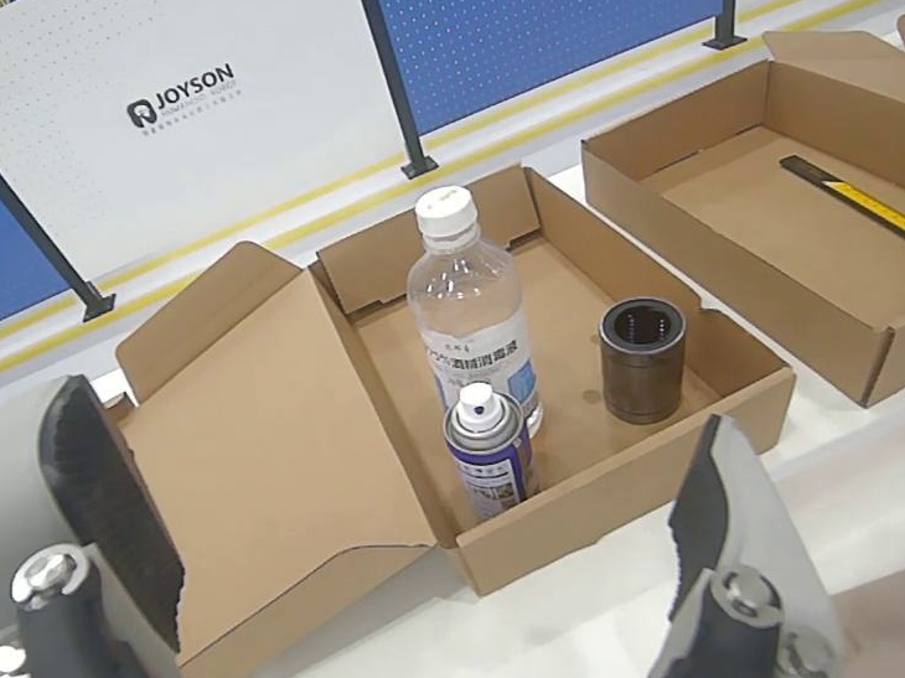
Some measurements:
What is the depth value of the small spray can in centimeters? Roughly is fine.
Answer:
30
Please work out how wide the dark cylinder is. Give it in centimeters. Roughly is fine.
Answer:
5
Give me a length estimate for the dark cylinder. Give it in centimeters. Roughly is fine.
Answer:
8
Distance from the dark cylinder near (642, 334) to the small spray can near (489, 439) in centimeters? Roughly is fine.
Answer:
14
